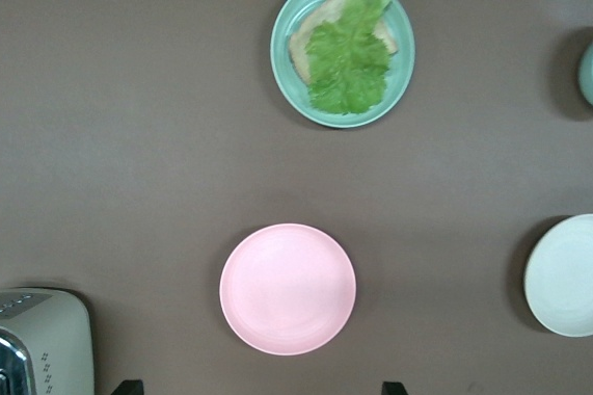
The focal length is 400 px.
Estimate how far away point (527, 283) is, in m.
0.631
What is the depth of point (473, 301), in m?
0.650
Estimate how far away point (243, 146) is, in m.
0.578
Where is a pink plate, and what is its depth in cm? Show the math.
Location: (287, 287)
Endpoints: (219, 289), (355, 289)
Size in the image = 355 - 219 = 136 px
Actual size ≈ 20.2 cm
Depth = focal length × actual size / size in the image = 400 × 20.2 / 136 = 59.4 cm
